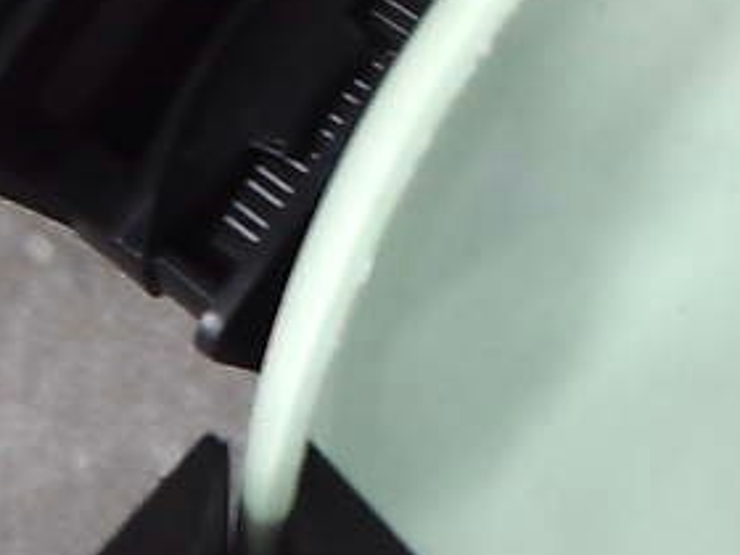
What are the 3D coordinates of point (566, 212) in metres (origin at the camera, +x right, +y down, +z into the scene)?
(0.022, -0.007, 0.138)

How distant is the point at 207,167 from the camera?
0.244 meters

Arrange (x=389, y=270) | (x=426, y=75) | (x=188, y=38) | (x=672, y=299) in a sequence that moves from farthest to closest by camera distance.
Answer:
(x=188, y=38), (x=672, y=299), (x=389, y=270), (x=426, y=75)

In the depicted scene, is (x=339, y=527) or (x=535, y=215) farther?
(x=535, y=215)

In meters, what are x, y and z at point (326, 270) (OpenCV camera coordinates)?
(-0.004, -0.001, 0.097)

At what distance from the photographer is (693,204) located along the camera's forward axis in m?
0.149

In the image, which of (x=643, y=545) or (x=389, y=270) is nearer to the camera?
(x=389, y=270)

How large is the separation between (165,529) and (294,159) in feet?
0.517

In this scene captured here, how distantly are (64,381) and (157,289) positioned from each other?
0.139 ft

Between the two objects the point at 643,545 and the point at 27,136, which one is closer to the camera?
the point at 643,545

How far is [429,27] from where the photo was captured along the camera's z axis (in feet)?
0.322

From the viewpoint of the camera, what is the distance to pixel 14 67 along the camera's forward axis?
199 millimetres

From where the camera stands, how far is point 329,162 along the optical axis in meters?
0.235

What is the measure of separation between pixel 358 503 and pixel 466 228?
0.121ft

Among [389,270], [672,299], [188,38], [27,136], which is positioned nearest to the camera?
[389,270]

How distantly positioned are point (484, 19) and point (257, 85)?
0.499ft

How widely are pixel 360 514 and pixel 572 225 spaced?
0.050 meters

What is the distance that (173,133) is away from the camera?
24.1 centimetres

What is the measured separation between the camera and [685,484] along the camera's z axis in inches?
6.43

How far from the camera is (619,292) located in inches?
5.83

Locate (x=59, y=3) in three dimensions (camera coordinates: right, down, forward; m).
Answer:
(-0.053, -0.047, 0.198)

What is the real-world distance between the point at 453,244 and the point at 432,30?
0.036 metres

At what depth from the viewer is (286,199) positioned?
0.247 meters
